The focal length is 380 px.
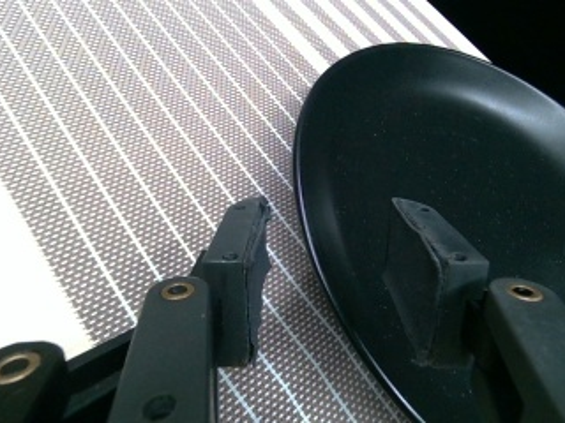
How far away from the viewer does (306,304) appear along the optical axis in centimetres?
13.6

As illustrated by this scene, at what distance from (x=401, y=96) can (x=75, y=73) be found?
153 millimetres

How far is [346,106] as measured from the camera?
0.573 feet

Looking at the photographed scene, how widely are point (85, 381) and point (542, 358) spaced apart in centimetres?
6.7

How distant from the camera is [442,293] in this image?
2.80 inches

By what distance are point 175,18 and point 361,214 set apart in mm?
139

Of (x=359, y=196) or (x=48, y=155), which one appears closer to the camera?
(x=48, y=155)

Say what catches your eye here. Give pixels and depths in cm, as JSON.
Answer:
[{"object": "black plate", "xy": [486, 150], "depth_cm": 20.1}, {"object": "grey striped placemat", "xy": [99, 133], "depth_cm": 14.8}]

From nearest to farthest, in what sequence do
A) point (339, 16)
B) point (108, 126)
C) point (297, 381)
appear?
point (297, 381) < point (108, 126) < point (339, 16)

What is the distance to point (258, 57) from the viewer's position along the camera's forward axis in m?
0.200

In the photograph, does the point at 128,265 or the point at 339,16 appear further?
the point at 339,16

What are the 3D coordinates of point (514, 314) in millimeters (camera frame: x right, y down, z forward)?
(39, 17, 62)

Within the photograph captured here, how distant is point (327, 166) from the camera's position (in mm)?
149

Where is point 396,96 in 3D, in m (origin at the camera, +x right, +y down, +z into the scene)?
(0.059, -0.060, 0.195)

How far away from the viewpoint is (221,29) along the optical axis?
203mm

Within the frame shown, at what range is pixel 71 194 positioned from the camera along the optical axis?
13.2 cm

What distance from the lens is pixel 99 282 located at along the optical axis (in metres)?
0.120

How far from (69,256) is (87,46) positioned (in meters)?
0.100
